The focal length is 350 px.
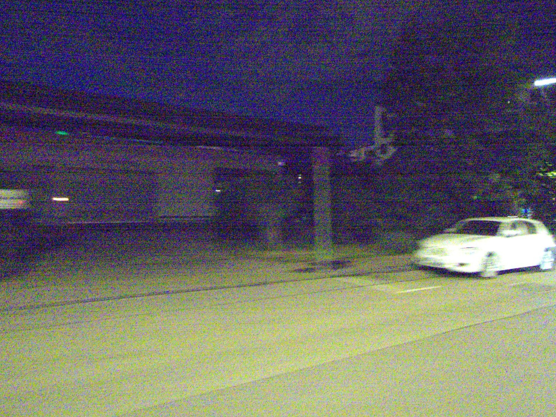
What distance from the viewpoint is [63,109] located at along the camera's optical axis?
13.4 metres

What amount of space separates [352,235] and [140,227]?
8945mm

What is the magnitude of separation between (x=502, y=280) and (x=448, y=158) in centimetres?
809

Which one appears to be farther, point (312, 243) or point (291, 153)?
point (291, 153)

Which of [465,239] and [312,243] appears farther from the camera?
[312,243]

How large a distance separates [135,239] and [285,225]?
24.6ft

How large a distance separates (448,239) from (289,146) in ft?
57.6

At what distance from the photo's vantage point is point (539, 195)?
1919 centimetres

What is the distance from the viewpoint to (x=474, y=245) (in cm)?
802

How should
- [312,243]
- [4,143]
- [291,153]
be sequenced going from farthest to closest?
1. [291,153]
2. [4,143]
3. [312,243]

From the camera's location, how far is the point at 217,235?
13157 mm

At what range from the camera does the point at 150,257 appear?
927cm

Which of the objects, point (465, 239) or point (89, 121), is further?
point (89, 121)

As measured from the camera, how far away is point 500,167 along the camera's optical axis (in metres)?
15.1

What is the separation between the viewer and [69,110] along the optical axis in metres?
13.5

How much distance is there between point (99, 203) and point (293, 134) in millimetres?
10247

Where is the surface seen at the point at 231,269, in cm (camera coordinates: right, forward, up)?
(-106, 815, -134)

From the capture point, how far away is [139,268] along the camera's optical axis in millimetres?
7913

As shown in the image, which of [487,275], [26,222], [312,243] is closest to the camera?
[487,275]

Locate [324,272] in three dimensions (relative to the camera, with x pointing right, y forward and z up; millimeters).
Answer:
(1085, 8175, -1434)

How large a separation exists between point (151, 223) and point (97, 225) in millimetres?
2191

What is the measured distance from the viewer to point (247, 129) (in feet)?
55.9

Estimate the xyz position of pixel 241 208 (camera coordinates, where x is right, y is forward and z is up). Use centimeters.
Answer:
(-137, 1331, 0)
